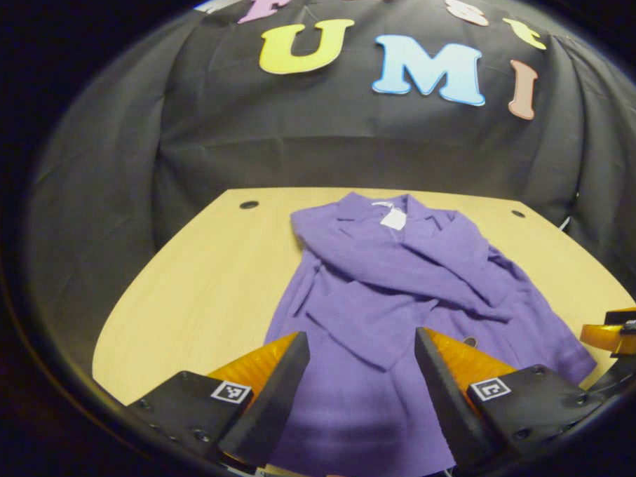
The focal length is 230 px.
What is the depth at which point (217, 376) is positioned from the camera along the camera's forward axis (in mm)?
83

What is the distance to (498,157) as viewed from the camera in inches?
23.74

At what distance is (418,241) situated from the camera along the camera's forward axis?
38.0 centimetres

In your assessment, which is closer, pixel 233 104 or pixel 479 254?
pixel 479 254

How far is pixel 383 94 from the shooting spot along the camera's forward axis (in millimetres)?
589

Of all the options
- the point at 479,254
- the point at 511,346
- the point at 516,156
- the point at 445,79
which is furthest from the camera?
the point at 516,156

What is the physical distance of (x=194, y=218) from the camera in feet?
2.01

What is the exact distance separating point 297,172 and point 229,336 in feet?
2.25

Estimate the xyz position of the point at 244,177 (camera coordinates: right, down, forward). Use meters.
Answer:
(-0.307, -0.274, 0.853)

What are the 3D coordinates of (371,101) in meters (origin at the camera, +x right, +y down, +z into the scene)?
(0.156, -0.529, 0.613)

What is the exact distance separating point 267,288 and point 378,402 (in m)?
0.25

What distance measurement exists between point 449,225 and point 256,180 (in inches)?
28.26

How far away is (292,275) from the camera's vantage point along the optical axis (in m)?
0.38

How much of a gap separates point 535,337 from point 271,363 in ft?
1.12

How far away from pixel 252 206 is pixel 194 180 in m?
0.48

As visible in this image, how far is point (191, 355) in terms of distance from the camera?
0.23 metres

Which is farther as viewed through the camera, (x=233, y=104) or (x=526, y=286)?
(x=233, y=104)

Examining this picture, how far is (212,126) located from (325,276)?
84.9 cm

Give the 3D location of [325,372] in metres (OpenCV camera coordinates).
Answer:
(0.001, 0.166, 0.205)

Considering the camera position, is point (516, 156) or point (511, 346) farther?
point (516, 156)

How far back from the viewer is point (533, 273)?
0.30 metres

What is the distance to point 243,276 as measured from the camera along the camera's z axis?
1.248ft

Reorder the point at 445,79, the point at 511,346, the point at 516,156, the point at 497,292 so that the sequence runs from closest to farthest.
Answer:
the point at 511,346, the point at 497,292, the point at 445,79, the point at 516,156
